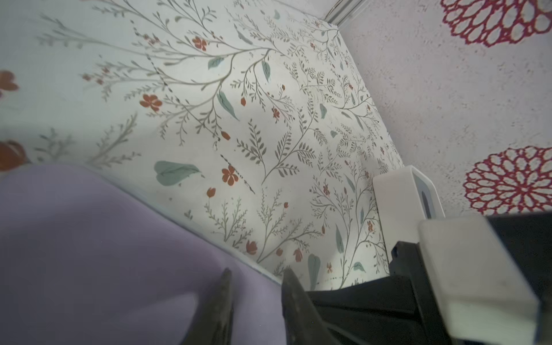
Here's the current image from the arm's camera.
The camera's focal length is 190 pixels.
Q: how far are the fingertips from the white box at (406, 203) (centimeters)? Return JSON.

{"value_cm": 28.9}

